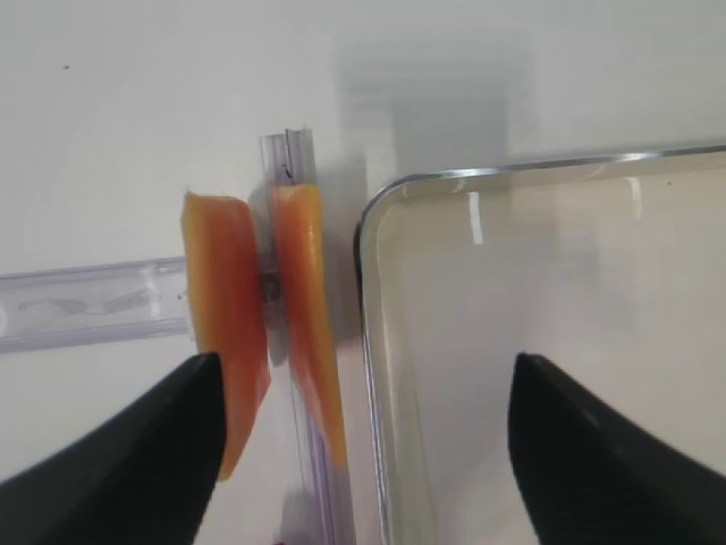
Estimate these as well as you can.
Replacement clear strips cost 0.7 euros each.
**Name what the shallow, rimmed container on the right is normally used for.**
holding or carrying items

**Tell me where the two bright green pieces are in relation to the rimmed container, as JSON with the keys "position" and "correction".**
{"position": "left of the container", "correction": "the two pieces are orange, not green"}

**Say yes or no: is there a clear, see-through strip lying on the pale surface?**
Yes, there is a clear strip lying on the pale surface.

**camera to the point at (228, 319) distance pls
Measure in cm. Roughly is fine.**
17 centimetres.

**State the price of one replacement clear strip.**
0.7 euros

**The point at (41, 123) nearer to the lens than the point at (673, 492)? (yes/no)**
No.

